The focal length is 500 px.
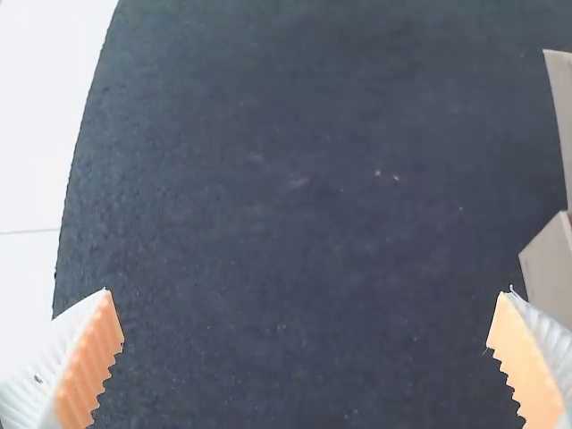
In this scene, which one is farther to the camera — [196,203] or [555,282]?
[196,203]

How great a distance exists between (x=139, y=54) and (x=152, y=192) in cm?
18.3

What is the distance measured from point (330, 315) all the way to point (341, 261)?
45 mm

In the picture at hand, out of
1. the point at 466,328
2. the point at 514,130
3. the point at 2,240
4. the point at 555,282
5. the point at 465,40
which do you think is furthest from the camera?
the point at 465,40

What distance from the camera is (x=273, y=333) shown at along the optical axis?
36.6 centimetres

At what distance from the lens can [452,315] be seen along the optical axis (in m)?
0.374

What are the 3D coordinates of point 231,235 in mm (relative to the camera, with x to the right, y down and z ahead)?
(-63, 10, 400)

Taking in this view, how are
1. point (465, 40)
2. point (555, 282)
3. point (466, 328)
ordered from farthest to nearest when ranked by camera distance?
point (465, 40) > point (466, 328) > point (555, 282)

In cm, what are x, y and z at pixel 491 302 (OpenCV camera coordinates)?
(15.1, 6.5, 37.9)

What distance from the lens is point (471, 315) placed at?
37.4cm

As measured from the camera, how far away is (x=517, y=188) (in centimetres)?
42.6

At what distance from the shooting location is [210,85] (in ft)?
1.535

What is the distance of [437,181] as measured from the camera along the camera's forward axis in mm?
426

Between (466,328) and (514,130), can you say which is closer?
(466,328)

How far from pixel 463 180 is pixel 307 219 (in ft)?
0.482

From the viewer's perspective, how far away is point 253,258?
15.40 inches

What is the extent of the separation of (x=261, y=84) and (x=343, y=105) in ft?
0.276

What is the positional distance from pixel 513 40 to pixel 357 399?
44.8 centimetres

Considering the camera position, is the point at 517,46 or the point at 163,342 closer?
the point at 163,342

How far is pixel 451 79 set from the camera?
1.576ft

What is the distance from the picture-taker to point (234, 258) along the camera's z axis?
0.391 meters

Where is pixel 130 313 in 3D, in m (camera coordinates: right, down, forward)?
(-0.143, 0.072, 0.368)

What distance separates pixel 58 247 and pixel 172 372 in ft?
0.520
